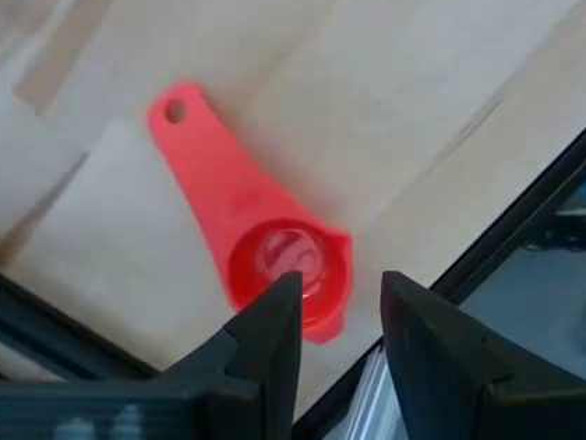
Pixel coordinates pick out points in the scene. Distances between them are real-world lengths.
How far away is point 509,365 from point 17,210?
9.45 inches

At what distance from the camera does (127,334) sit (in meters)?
0.259

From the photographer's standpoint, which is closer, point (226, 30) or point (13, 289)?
point (226, 30)

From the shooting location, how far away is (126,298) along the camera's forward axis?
25.1 cm

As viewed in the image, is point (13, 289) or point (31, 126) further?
point (13, 289)

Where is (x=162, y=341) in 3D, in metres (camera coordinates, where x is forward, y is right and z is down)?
(0.261, -0.075, 0.069)

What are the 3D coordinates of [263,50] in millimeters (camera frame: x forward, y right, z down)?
(212, -14, -80)

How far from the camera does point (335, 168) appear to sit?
0.234 metres

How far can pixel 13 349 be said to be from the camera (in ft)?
0.788

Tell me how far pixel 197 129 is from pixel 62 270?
0.359 ft

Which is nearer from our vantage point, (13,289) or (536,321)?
(13,289)

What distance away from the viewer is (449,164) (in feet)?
0.776

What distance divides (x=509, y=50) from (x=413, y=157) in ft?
0.228

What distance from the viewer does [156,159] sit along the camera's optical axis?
22.7cm

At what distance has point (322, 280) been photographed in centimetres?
22.5

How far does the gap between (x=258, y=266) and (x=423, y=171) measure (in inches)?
3.92

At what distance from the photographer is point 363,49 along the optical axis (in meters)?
0.215

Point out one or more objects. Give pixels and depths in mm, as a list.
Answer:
- small red-orange plastic measuring cup (254, 229): 213 mm
